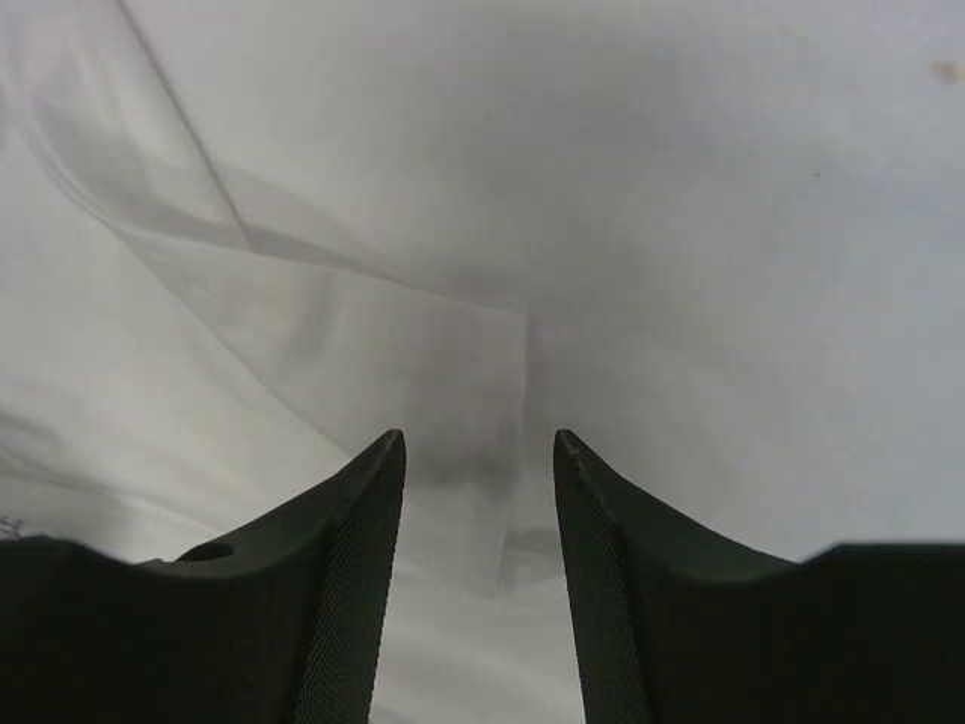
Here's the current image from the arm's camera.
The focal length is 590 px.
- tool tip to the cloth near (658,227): 7 centimeters
